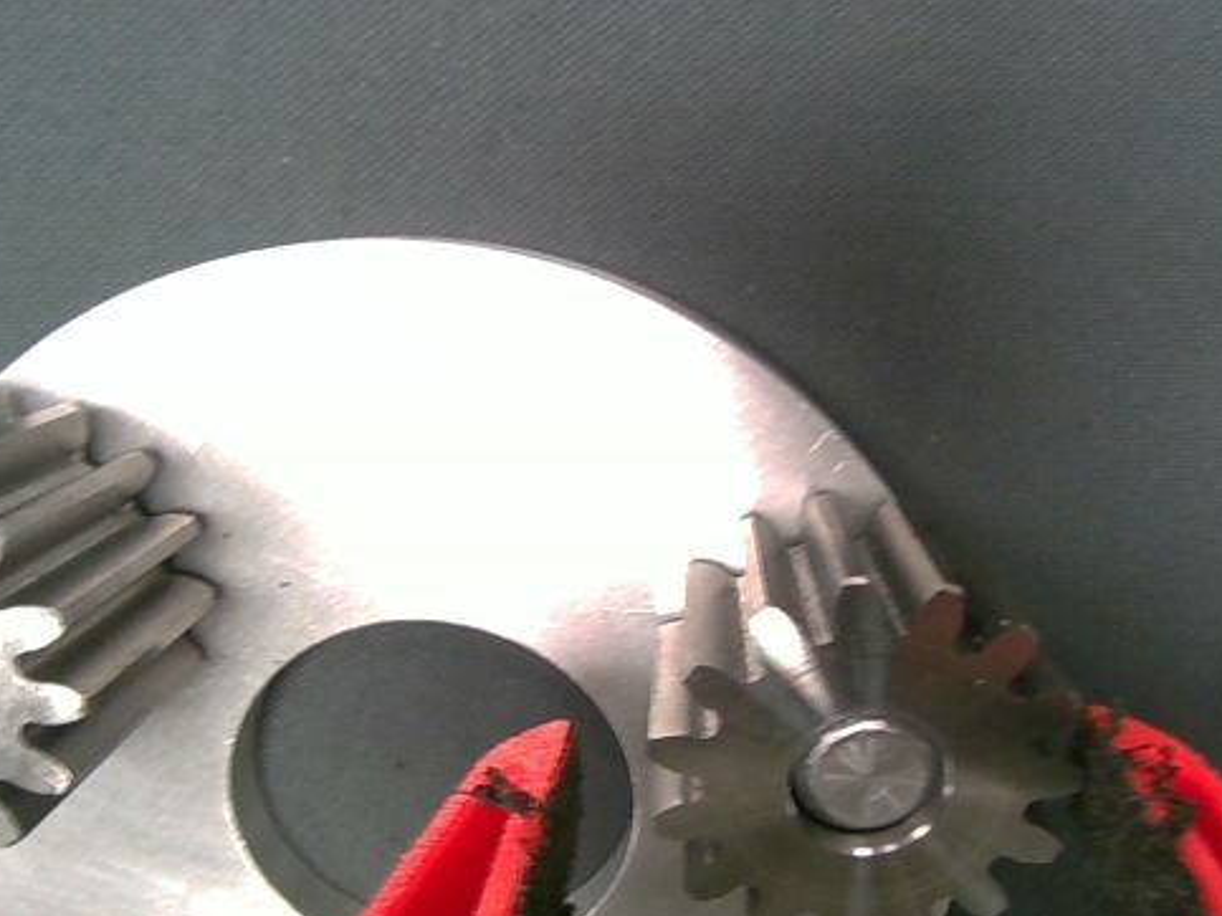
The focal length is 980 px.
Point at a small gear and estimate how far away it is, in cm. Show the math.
Location: (861, 755)
Edges: (650, 731), (1072, 716)
Span in pixels = √((1072 - 650)² + (731 - 716)²) = 422 px
Physical span ≈ 3.9 cm
Depth = focal length × physical span / span in pixels = 980 × 3.9 / 422 = 9.1 cm
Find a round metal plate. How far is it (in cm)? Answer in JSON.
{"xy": [484, 439], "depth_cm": 10.8}
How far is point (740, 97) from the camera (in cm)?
10.6
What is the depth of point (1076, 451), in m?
0.120
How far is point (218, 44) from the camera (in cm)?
10.2
